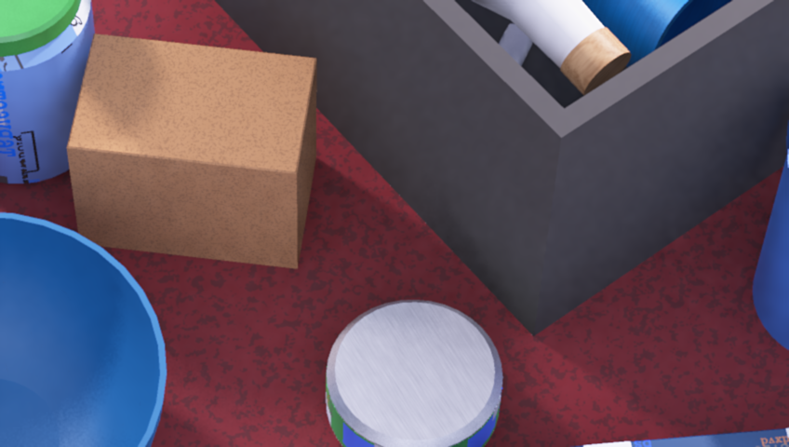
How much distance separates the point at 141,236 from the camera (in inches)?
50.22

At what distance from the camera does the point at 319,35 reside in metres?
1.288

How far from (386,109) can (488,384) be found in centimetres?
15.4

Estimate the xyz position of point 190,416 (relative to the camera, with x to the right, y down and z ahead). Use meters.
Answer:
(-0.100, 0.095, 1.235)

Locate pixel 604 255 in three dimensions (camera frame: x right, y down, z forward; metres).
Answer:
(0.104, 0.016, 1.253)

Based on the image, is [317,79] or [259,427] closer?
[259,427]

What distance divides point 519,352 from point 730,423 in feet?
0.361

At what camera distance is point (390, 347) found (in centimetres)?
121.9

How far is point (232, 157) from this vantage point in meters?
1.218

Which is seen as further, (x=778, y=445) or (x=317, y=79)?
(x=317, y=79)

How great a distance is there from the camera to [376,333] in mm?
1223

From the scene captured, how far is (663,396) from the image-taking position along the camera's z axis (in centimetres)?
124.9

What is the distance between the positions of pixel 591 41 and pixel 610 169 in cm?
6.2

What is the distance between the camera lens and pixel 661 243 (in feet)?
4.237

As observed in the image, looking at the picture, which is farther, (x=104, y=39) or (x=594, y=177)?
(x=104, y=39)

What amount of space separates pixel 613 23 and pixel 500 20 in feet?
0.437

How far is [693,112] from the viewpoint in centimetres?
120.2
